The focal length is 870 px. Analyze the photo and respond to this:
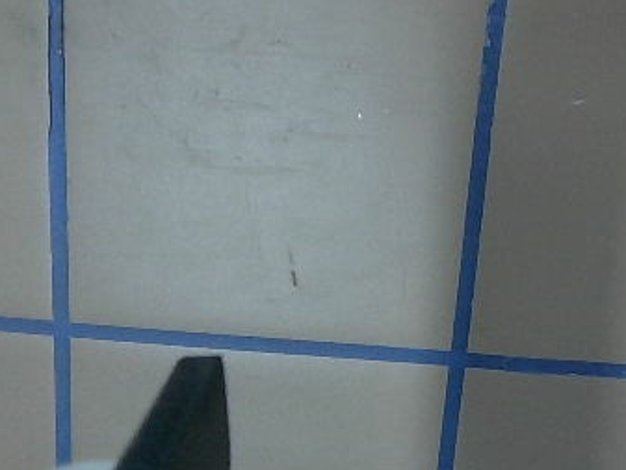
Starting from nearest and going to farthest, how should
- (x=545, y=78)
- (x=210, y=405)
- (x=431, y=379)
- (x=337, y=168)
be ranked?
(x=210, y=405), (x=545, y=78), (x=337, y=168), (x=431, y=379)

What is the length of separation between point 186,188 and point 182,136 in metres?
0.031

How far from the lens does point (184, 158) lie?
50.6cm

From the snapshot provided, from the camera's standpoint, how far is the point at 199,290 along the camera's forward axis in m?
0.534

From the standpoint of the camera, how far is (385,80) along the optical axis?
0.477m

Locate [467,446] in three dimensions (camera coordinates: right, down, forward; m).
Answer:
(0.097, 0.132, 0.550)

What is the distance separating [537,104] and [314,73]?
0.126m

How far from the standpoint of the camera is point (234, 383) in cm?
55.3

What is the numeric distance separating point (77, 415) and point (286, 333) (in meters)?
0.143

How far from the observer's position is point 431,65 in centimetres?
47.1

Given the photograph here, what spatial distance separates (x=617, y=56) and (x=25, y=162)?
340 millimetres

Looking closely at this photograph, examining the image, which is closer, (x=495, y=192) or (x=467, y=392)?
(x=495, y=192)

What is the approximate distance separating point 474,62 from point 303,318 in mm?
184

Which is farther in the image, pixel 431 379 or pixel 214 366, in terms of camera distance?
pixel 431 379

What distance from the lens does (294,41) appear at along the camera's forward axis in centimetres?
47.6

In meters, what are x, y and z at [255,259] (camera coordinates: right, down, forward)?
(-0.033, 0.014, 0.523)

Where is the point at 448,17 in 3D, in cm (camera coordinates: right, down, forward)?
(7.3, -11.8, 46.1)

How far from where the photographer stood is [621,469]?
21.42 inches

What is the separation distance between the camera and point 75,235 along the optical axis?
53.0cm

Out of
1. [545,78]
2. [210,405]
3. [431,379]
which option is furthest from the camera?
[431,379]

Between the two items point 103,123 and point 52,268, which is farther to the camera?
point 52,268

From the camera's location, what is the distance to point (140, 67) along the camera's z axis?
491mm

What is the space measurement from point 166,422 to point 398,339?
41.1 cm
